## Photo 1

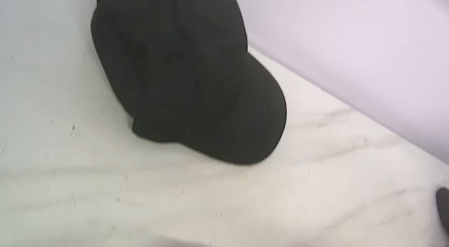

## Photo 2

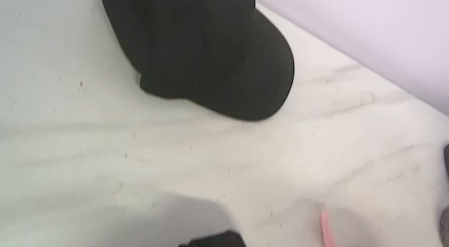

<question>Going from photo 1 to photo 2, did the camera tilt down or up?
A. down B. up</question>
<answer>A</answer>
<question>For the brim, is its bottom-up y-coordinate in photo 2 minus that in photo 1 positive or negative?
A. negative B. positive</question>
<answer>B</answer>
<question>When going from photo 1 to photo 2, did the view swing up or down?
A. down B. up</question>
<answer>A</answer>
